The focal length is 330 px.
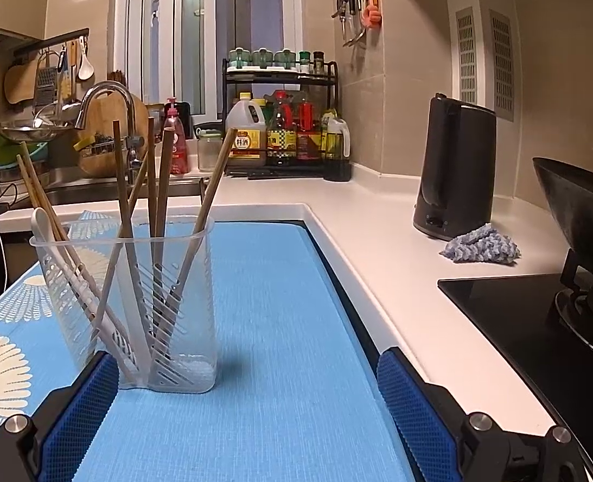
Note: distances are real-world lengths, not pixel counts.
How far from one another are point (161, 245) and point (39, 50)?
4.672 feet

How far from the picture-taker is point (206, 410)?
25.3cm

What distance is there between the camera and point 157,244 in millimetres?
223

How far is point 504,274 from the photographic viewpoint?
1.406 ft

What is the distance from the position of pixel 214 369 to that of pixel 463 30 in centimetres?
96.8

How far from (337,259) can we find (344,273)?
0.041 metres

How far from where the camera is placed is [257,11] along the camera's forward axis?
1.136 meters

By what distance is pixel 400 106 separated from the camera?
0.798 m

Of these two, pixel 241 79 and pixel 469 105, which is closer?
pixel 469 105

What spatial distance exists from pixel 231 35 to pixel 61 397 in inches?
55.63

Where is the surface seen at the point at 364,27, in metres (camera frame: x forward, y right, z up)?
(0.802, 0.217, 0.609)

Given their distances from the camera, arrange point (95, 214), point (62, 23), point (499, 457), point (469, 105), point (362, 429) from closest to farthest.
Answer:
point (499, 457) < point (362, 429) < point (469, 105) < point (95, 214) < point (62, 23)

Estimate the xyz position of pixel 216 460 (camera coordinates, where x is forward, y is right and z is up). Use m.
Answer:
(0.205, -0.055, -0.163)

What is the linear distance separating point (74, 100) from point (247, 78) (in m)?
0.696

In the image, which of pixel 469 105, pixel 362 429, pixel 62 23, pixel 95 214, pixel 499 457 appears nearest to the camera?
pixel 499 457

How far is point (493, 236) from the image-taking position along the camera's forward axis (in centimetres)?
49.0

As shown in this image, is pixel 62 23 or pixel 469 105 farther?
pixel 62 23

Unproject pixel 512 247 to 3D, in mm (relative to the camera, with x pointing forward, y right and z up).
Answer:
(459, 355, -4)

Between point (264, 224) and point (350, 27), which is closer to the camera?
point (264, 224)

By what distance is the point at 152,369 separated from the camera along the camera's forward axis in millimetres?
262

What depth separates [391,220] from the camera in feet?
2.140

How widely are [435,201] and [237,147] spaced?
0.713 m

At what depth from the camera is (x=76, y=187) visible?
103.0 centimetres
